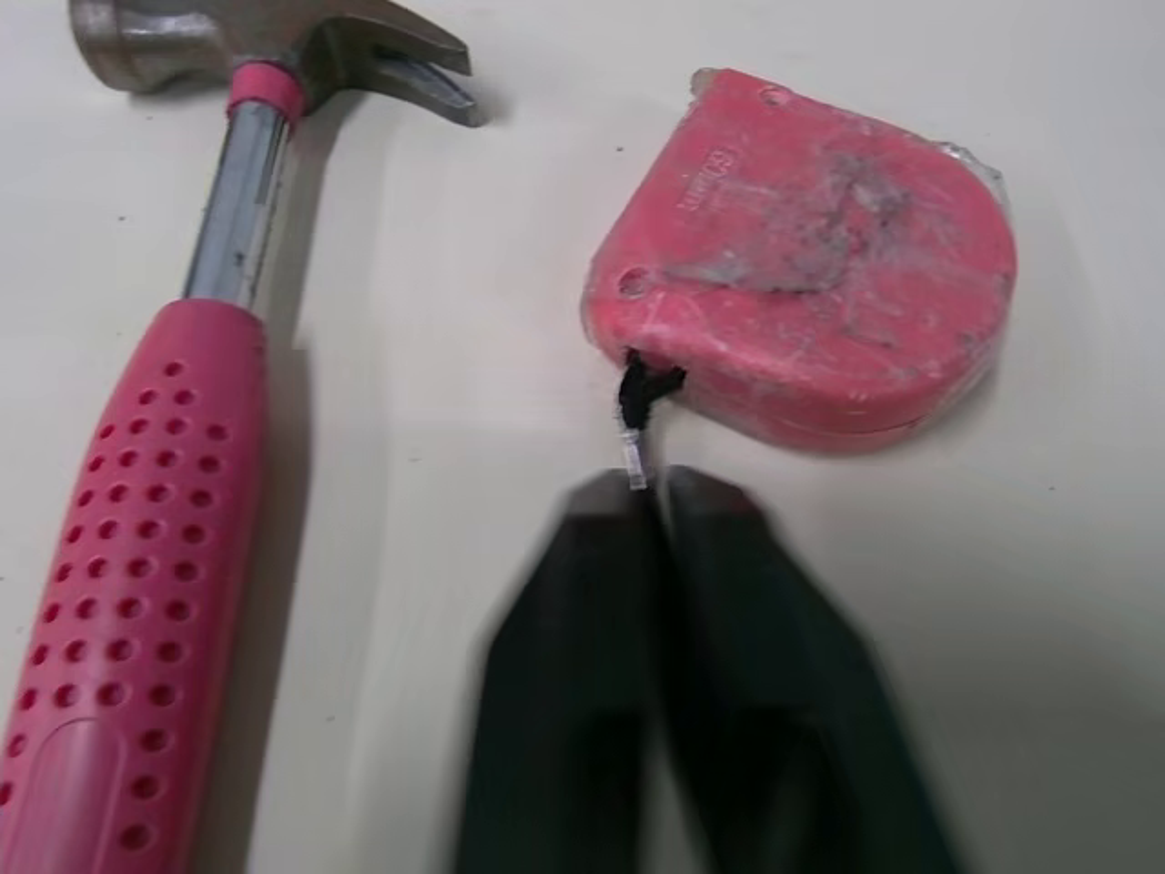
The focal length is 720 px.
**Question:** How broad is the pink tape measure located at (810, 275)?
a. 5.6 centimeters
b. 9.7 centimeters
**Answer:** a

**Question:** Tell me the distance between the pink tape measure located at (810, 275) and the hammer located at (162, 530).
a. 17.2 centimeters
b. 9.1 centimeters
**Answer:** b

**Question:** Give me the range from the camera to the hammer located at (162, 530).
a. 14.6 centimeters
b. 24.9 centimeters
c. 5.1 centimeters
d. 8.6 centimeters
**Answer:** d

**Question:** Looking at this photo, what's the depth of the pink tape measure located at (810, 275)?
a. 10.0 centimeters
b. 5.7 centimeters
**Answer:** a

